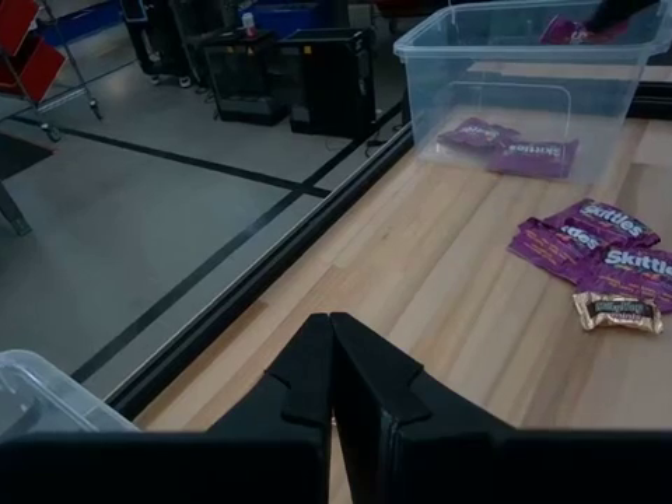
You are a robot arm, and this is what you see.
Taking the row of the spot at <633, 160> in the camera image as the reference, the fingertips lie below it.
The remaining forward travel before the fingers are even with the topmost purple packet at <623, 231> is 291 mm.
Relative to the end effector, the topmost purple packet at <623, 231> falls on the right.
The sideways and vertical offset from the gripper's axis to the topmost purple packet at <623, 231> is 295 mm right and 62 mm down.
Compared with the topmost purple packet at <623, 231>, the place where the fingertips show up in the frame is lower.
